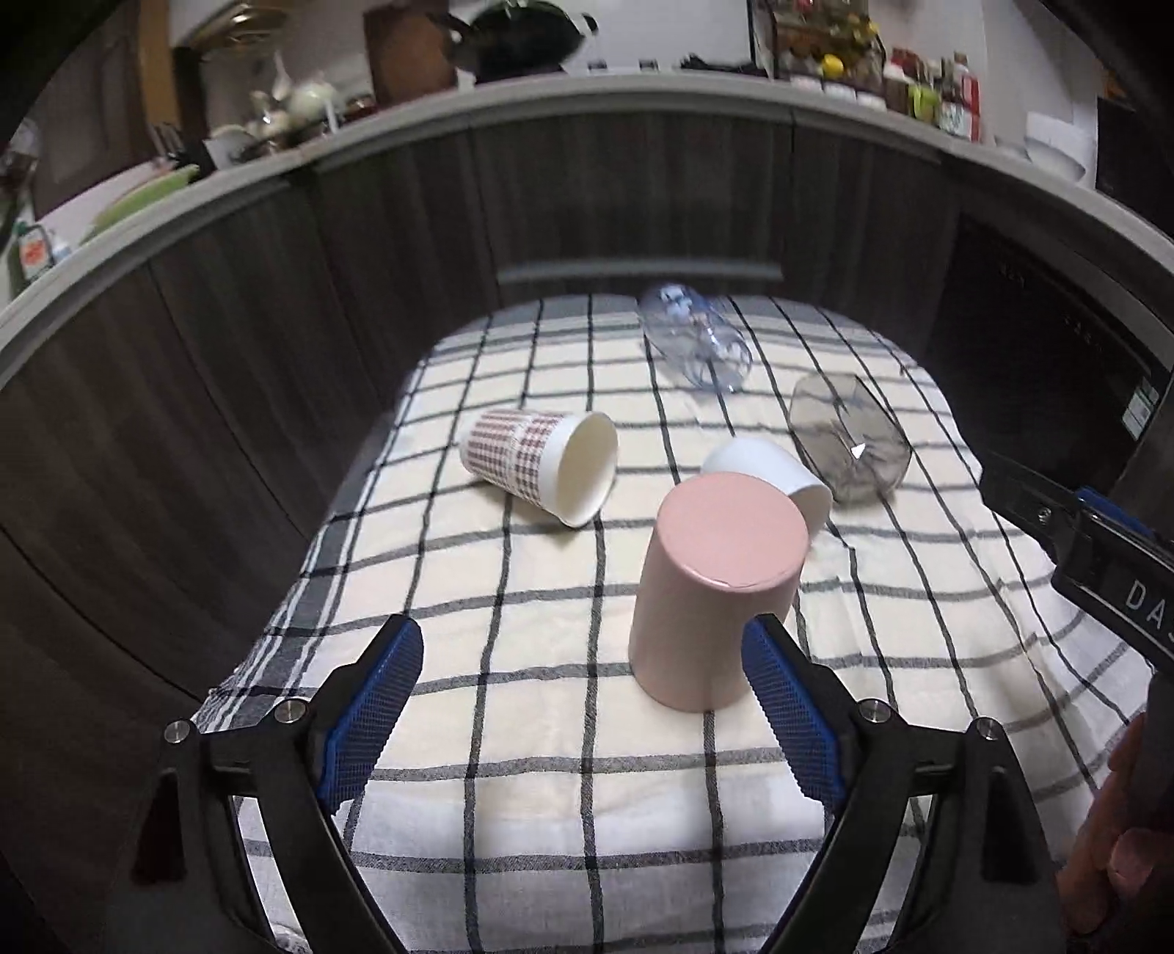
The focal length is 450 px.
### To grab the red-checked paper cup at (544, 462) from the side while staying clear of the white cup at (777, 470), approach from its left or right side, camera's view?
left

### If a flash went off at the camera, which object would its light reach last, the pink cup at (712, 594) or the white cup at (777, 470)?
the white cup

